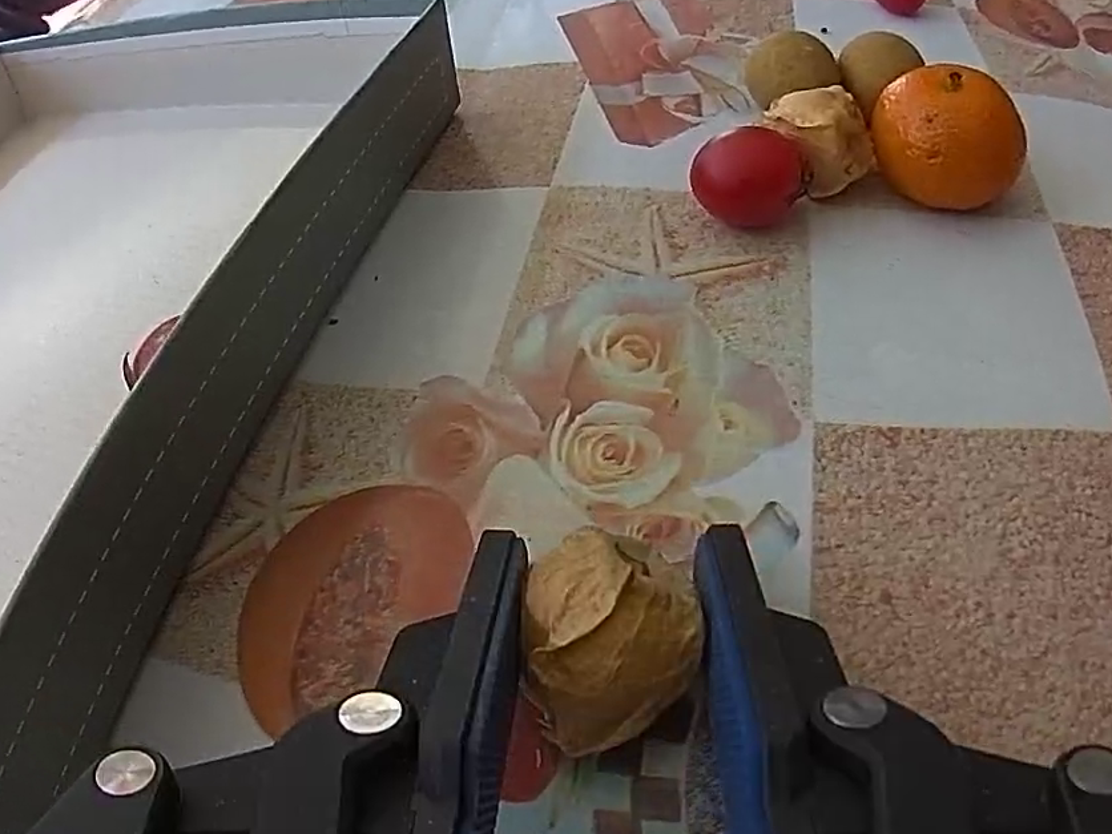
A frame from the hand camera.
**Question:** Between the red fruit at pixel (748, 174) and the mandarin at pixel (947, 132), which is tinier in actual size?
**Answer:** red fruit

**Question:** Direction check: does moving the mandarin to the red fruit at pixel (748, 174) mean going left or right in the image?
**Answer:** left

